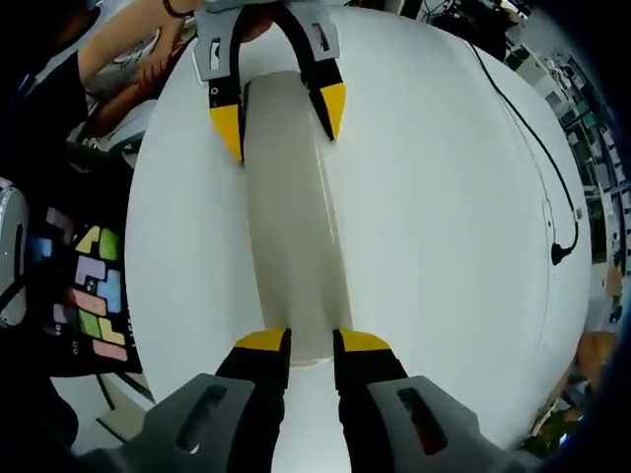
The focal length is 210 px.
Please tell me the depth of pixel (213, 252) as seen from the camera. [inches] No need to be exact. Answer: 6 inches.
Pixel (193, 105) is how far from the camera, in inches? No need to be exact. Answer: 7 inches.
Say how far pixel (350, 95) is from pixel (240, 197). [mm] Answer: 150 millimetres.
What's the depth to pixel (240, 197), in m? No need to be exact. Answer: 0.16 metres.
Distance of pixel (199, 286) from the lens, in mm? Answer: 149 millimetres.
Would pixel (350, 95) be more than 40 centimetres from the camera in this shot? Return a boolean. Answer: False
